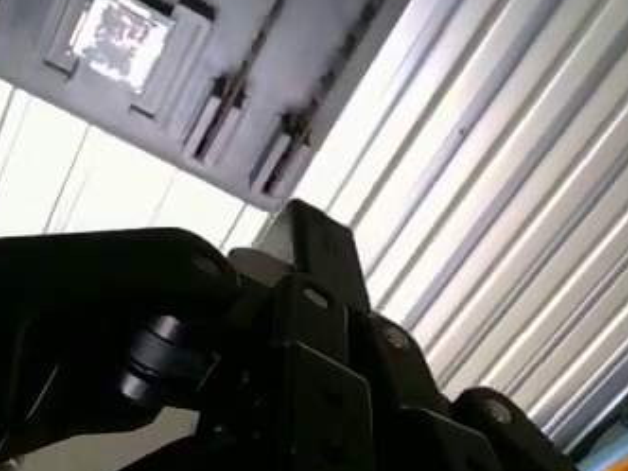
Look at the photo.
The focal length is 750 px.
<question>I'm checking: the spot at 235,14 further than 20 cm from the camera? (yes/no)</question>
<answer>Yes</answer>
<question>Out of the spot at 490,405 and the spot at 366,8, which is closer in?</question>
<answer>The spot at 490,405</answer>
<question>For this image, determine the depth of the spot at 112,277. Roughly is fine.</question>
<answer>10 cm</answer>
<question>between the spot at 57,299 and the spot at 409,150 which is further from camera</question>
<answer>The spot at 409,150</answer>
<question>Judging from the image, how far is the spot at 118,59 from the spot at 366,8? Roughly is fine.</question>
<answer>11 cm</answer>
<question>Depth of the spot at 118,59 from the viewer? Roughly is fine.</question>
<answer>33 cm</answer>
